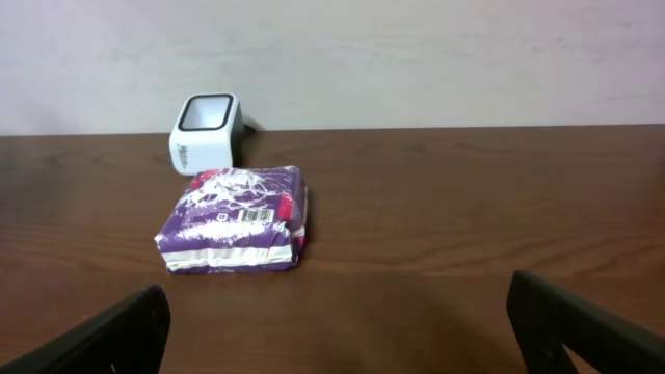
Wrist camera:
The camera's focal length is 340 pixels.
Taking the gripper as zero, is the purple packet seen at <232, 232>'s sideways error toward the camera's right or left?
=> Left.
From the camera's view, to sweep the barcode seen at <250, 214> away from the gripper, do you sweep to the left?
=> Yes.
